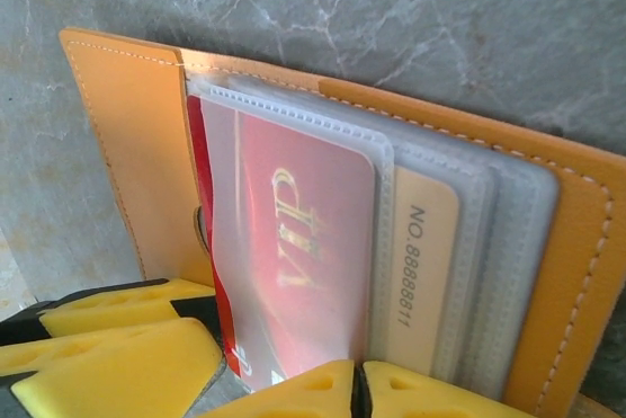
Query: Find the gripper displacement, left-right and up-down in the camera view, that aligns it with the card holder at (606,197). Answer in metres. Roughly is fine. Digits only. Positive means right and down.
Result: [0.03, -0.05]
